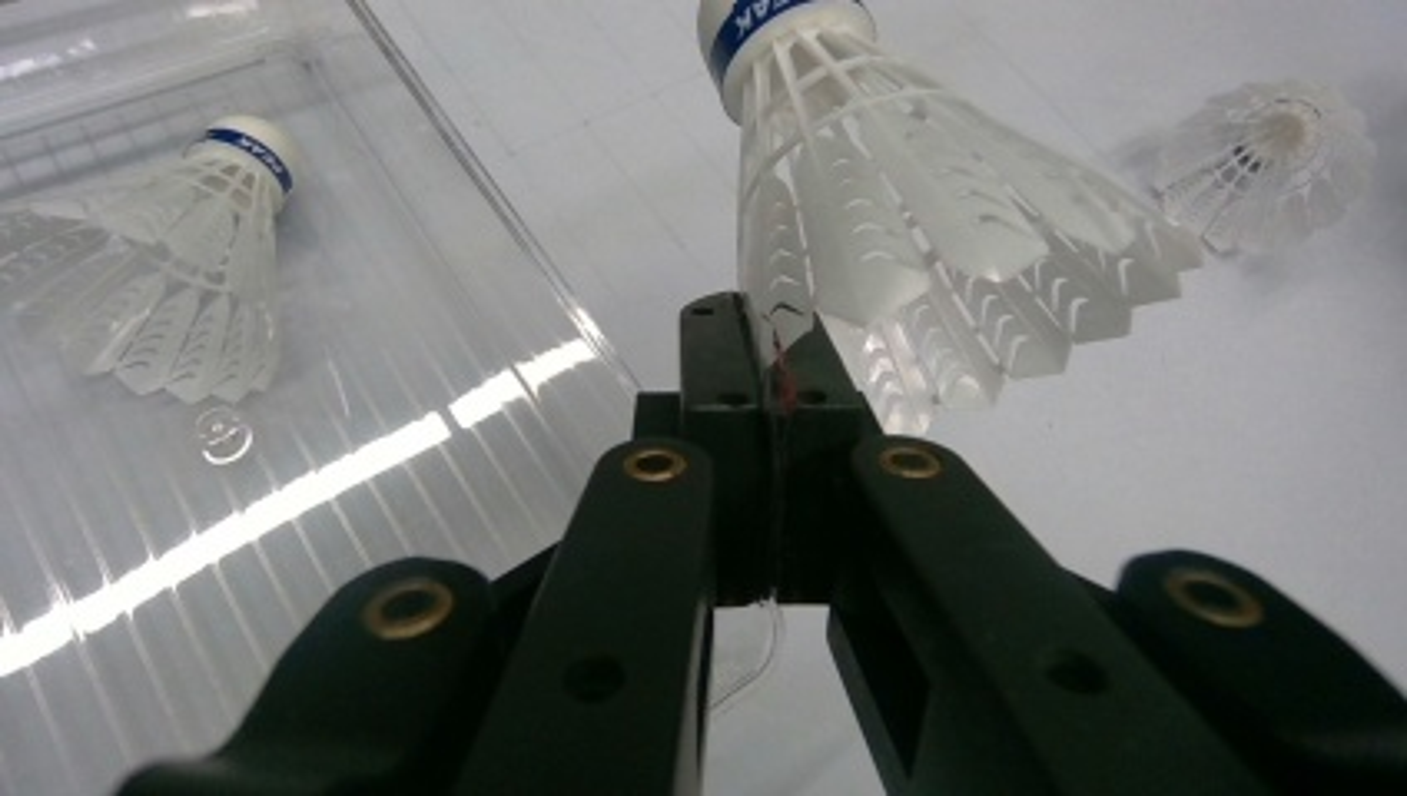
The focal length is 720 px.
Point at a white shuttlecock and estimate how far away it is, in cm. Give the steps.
Pixel: (1269, 157)
Edges: (1235, 93), (1294, 241)
Apparent size = √((1294 - 1235)² + (241 - 93)²) = 159 px
Actual size ≈ 6.1 cm
Depth = focal length × actual size / apparent size = 720 × 6.1 / 159 = 27.6 cm
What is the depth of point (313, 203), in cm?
22.5
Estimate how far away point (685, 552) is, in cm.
6.5
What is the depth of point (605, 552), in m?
0.065
